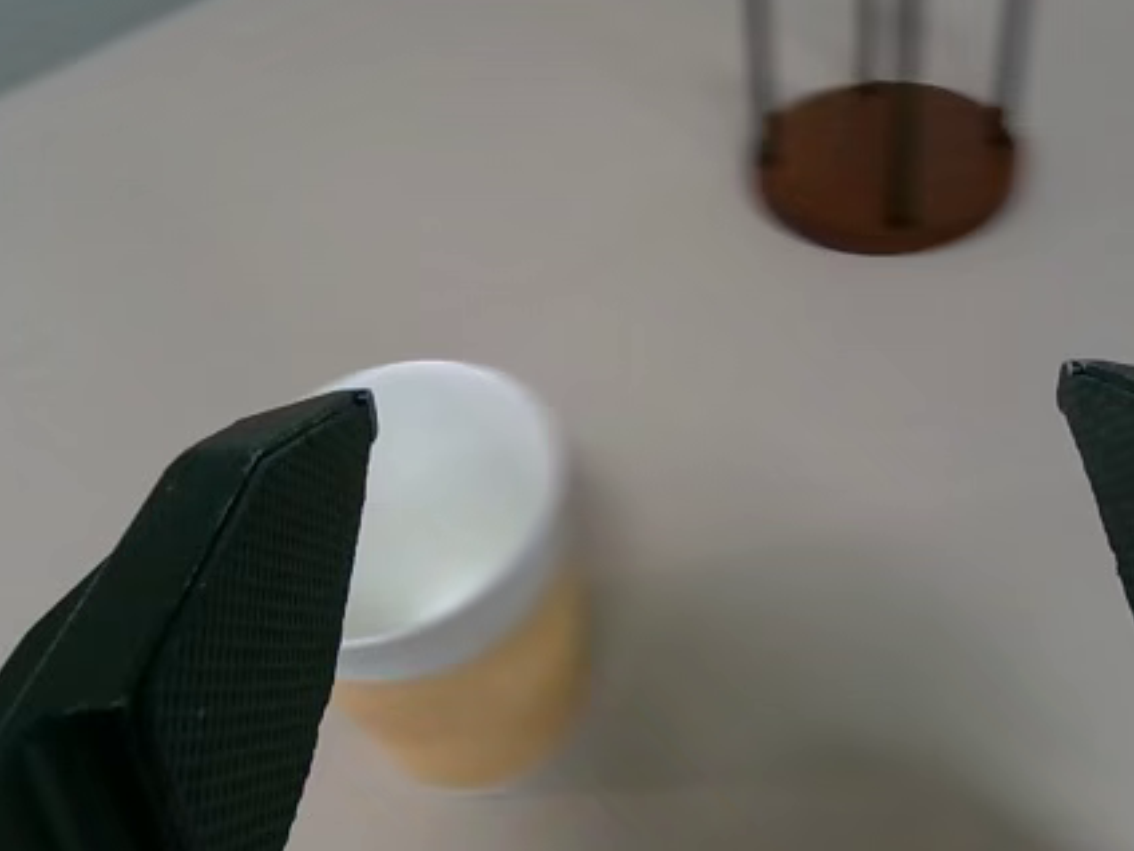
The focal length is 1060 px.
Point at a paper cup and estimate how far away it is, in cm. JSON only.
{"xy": [464, 638], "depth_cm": 20.6}
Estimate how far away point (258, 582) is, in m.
0.07
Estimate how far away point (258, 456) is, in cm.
7.9
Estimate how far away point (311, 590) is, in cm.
8.5
